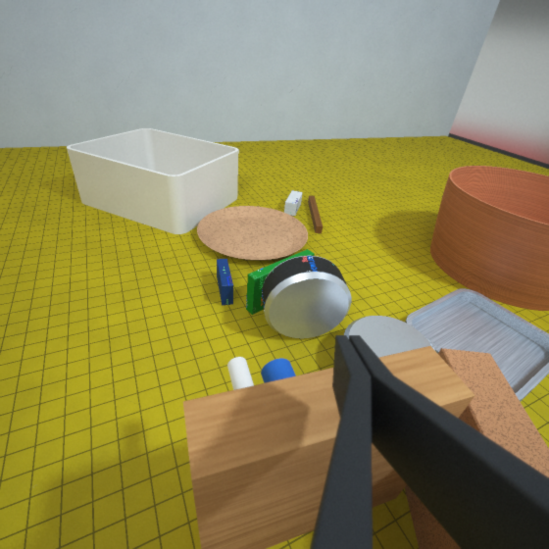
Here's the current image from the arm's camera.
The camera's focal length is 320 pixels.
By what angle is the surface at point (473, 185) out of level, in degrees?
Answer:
84
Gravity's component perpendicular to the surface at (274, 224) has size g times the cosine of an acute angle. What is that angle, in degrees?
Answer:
2
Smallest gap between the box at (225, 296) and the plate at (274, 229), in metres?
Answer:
0.03
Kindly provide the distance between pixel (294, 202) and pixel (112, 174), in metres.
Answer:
0.29
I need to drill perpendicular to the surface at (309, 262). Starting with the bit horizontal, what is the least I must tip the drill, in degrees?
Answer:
87
